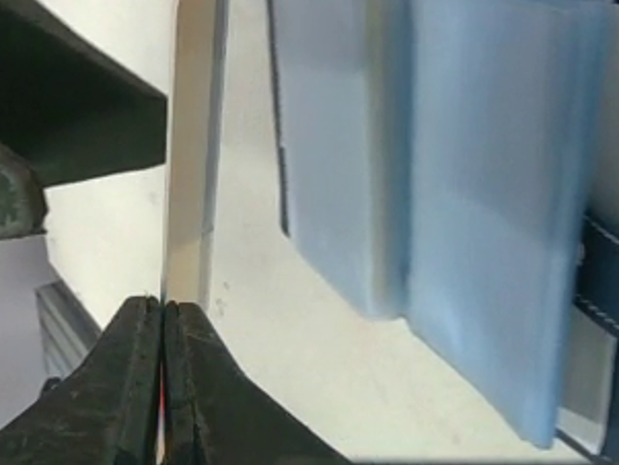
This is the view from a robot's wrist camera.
Depth reading at the point at (541,330)? Round it. I'd estimate 19 cm.
Report the depth value at the point at (572,147). Round it. 18 cm.
distance from camera to the point at (190,381)? Round it. About 10 cm.
How far from the camera would you say the point at (535,319) is? Round it. Roughly 19 cm from the viewpoint.
Which one is more in the foreground, the point at (68,461) or the point at (358,182)? The closer one is the point at (68,461).
